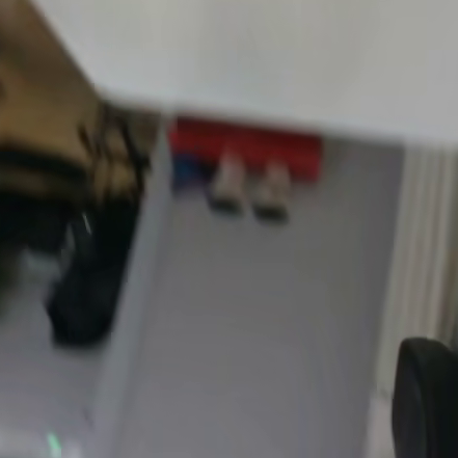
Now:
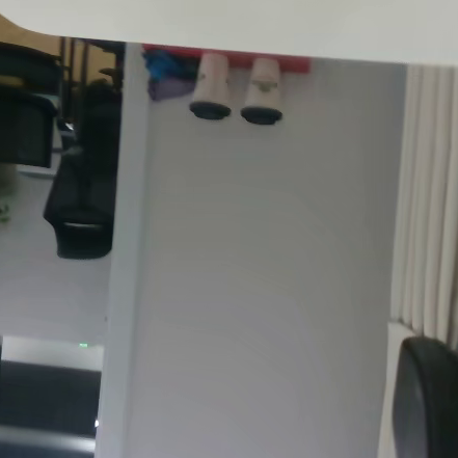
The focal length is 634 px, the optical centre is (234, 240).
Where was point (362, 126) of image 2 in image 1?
[361, 231]
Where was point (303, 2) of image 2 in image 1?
[319, 63]
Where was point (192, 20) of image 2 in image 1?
[232, 76]
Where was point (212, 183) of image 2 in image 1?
[218, 271]
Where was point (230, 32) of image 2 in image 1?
[259, 90]
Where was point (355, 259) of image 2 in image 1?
[348, 353]
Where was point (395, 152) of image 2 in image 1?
[389, 256]
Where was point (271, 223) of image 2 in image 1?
[270, 313]
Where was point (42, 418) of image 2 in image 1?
out of view
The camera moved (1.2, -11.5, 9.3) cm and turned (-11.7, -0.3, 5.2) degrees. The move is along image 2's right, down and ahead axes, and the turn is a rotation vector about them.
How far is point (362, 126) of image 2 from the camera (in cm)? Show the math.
Same point in image 1: (361, 231)
Lens distortion: small
Corrected for the turn = (361, 231) rotated by (11.7, 0.3, -5.2) degrees = (360, 87)
Shift in y = 87 − 126 = -39 px
Pixels from centre = 87 − 240 = -153 px
Depth = (focal length × move down − pixels from centre × move ahead) ÷ shift = (634 × (-11.5) − (-153) × 9.3) ÷ (-39) = (-7291 − (-1422.9)) ÷ (-39) = -5868.1 ÷ (-39) = 150.5 cm
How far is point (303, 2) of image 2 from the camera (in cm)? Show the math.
Same point in image 1: (319, 63)
Lens distortion: small
Corrected for the turn = (319, 63) rotated by (11.7, 0.3, -5.2) degrees = (306, -95)
Shift in y = -95 − 2 = -97 px
Pixels from centre = -95 − 240 = -335 px
Depth = (focal length × move down − pixels from centre × move ahead) ÷ shift = (634 × (-11.5) − (-335) × 9.3) ÷ (-97) = (-7291 − (-3115.5)) ÷ (-97) = -4175.5 ÷ (-97) = 43.0 cm
